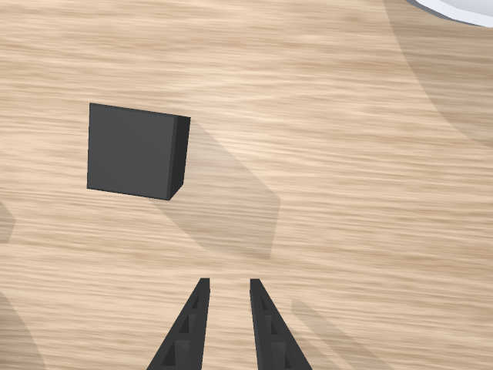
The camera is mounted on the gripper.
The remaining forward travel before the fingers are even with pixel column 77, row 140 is 1.7 centimetres.
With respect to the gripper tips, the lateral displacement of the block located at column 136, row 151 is 3.5 centimetres to the left.
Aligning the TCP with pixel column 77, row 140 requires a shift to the left.
